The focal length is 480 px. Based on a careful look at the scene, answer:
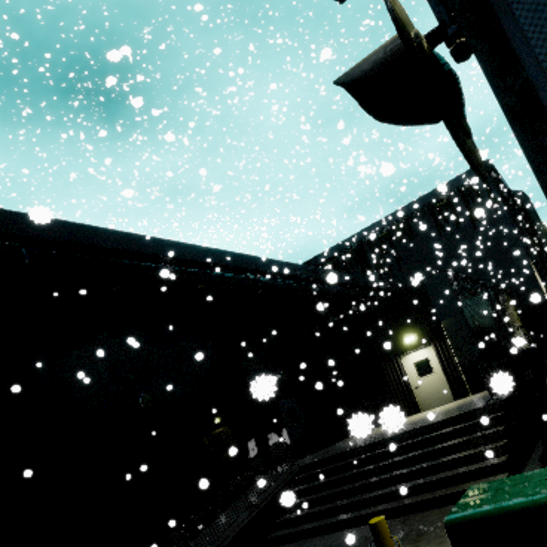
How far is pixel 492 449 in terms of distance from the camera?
983cm

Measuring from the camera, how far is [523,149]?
994 millimetres

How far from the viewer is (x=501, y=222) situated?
32108 millimetres

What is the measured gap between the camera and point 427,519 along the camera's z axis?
353 inches

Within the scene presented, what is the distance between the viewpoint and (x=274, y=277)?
2399cm

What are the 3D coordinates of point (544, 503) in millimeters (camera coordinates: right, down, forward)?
(2627, 2235, 4172)

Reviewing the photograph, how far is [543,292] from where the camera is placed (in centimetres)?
3000

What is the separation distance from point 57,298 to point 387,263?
27407 mm

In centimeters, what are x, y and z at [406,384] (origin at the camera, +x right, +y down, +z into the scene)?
(567, 474, 1931)

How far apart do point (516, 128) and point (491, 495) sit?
205 inches

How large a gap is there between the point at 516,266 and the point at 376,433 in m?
20.8

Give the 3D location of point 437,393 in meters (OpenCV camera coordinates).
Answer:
(6.77, 4.96, 18.51)

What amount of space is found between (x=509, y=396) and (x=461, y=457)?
9.09 feet

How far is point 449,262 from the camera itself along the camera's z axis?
34.6m

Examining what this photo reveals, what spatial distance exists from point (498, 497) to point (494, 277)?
102 feet

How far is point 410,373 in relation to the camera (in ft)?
63.3

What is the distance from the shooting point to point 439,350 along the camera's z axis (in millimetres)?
18600

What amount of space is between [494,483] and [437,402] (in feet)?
46.0
